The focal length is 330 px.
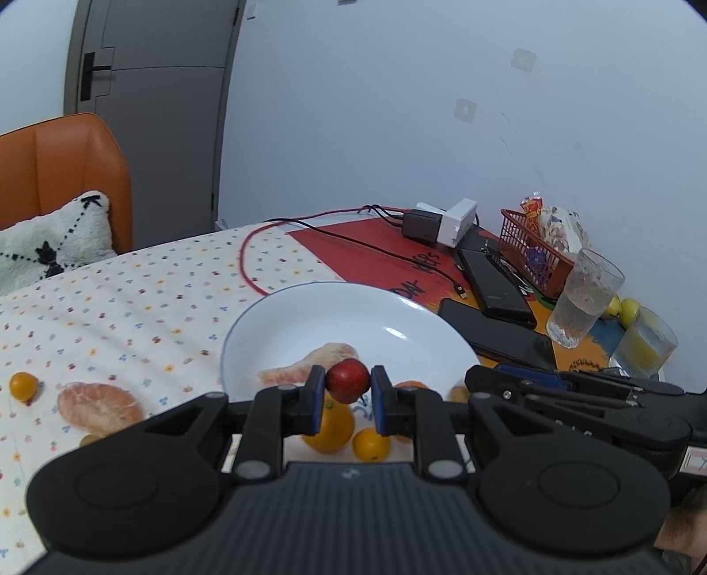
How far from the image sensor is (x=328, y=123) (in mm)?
1008

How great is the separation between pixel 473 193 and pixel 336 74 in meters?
0.624

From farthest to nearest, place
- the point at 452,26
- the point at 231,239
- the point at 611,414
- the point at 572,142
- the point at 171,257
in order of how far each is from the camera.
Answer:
the point at 452,26, the point at 572,142, the point at 231,239, the point at 171,257, the point at 611,414

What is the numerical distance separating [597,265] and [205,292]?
456 mm

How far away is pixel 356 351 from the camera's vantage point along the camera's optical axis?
10.73 inches

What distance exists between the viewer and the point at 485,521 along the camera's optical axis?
45 millimetres

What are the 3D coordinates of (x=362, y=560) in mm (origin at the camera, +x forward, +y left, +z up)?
(38, -2, -41)

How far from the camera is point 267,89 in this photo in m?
1.192

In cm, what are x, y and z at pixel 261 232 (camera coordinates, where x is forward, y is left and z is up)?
(45.9, 12.8, 9.1)

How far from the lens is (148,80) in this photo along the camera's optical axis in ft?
3.606

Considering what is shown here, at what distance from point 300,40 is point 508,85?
84.8 centimetres

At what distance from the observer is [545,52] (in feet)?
1.560

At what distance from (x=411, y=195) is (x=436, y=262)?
427 mm

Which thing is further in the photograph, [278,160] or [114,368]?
[278,160]

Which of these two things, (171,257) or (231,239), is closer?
(171,257)

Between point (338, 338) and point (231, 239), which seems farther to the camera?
point (231, 239)

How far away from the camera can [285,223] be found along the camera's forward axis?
501 millimetres

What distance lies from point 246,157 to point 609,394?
5.322 feet

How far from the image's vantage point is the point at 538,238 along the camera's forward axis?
48.5cm

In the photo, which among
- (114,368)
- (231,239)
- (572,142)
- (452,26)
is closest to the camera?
(114,368)

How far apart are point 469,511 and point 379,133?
0.978m

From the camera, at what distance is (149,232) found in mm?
1570

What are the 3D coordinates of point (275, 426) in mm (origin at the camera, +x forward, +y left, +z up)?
(78, 19, -34)
